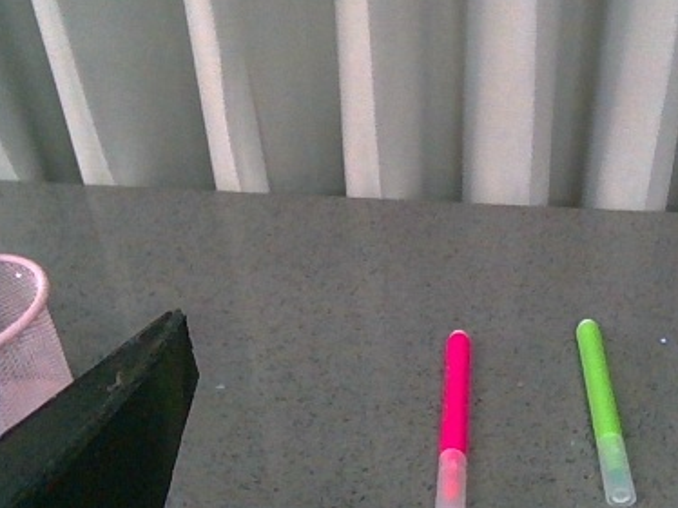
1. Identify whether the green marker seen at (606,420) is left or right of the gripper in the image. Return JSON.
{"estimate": "right"}
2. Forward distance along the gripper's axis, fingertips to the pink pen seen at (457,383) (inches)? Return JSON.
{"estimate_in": 9.6}
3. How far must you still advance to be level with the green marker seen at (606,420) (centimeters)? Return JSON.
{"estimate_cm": 21.4}
